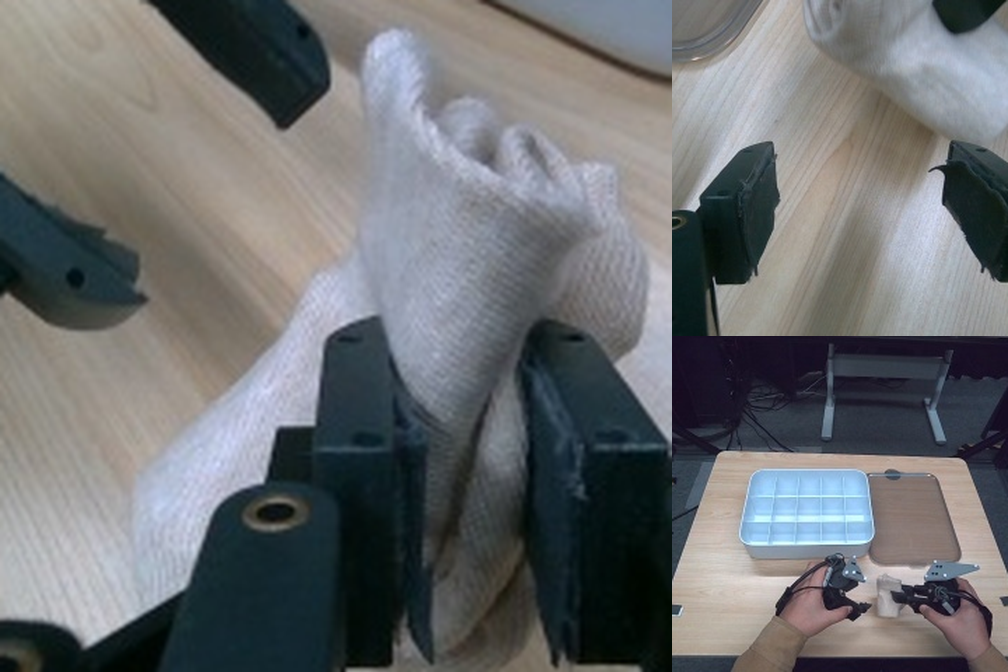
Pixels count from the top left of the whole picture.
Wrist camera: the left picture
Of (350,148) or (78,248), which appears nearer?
(78,248)

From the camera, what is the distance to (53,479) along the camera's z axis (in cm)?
19.3

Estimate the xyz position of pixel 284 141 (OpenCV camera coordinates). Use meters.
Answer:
(-0.015, -0.057, 0.234)

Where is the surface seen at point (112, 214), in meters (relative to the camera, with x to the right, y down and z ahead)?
(-0.065, -0.036, 0.237)

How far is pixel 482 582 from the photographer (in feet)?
0.31

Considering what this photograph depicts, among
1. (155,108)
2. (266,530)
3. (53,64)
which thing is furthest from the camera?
(53,64)

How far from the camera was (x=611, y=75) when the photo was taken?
0.697ft

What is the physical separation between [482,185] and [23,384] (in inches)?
6.57

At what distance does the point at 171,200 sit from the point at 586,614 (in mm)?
187

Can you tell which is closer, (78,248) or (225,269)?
(78,248)

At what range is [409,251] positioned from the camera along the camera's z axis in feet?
0.29

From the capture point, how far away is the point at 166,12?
0.17m

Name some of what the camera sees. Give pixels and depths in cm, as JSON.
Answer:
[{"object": "cream knitted sock", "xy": [471, 310], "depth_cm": 8.3}]

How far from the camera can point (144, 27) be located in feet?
0.94

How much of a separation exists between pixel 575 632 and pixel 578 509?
14 mm

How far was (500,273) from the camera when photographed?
80 millimetres

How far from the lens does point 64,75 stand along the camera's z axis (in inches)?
11.20

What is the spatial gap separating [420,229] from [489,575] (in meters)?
0.04
